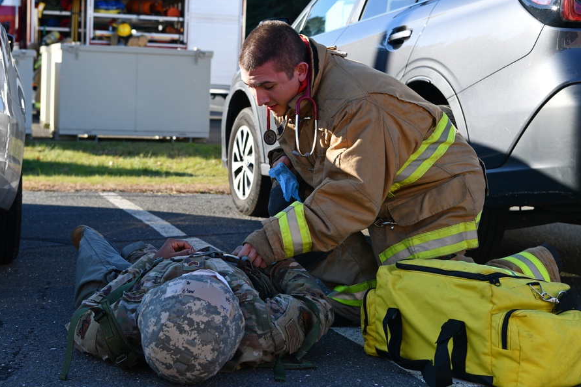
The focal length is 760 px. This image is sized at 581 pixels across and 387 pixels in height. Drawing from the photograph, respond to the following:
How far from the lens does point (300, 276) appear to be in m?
3.10

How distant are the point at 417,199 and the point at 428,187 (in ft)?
0.23

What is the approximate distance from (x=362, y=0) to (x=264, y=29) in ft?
7.35

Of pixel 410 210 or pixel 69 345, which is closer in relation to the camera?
pixel 69 345

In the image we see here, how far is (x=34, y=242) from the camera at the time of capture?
4.82 metres

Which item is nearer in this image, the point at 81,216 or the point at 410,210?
the point at 410,210

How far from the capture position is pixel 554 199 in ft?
10.9

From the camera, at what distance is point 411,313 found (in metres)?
2.75

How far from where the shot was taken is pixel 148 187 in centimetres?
745

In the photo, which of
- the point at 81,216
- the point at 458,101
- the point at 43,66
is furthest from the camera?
the point at 43,66

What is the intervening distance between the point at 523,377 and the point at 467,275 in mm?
383

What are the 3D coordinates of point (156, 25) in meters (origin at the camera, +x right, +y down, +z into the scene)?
(-2.67, -3.36, 15.18)

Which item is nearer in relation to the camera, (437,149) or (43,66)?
(437,149)

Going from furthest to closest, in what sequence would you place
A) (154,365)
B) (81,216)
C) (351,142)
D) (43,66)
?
(43,66) > (81,216) > (351,142) > (154,365)

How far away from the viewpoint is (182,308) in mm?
2354

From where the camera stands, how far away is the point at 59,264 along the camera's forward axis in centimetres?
427

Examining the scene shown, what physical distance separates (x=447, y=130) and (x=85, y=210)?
12.2ft

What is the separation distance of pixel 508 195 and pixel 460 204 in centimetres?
46

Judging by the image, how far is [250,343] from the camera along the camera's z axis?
267 centimetres

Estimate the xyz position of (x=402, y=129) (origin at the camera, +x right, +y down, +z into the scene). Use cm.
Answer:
(44, -25, 299)

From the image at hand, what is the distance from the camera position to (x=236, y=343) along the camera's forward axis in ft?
8.20

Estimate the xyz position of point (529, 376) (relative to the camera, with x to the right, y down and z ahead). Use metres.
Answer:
(0.78, 0.60, 2.50)

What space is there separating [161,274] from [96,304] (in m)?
0.26
